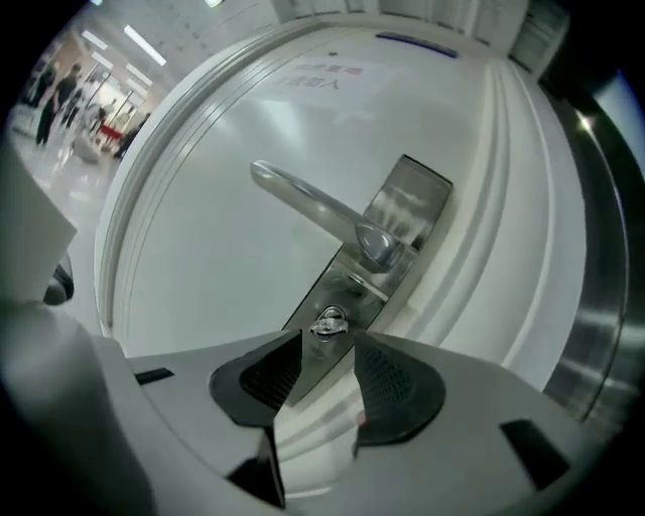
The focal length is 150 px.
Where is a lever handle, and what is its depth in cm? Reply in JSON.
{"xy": [379, 246], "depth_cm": 8.5}
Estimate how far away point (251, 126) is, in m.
0.213
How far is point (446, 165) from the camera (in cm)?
14.0
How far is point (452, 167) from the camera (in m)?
0.138
